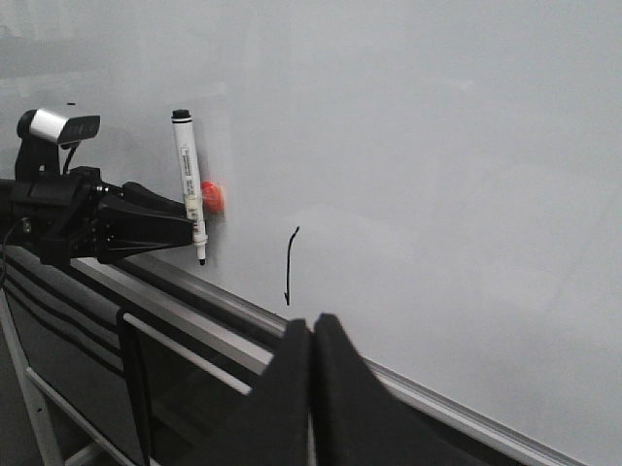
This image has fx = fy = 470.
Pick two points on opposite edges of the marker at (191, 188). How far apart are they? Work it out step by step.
True size ≈ 13.8 cm
Edge pixels: (180, 110), (203, 264)
Size in pixels = sqrt((203 - 180)^2 + (264 - 110)^2) = 156 px
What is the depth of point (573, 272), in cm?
24.8
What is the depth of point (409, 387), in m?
0.34
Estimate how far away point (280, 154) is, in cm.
34.9
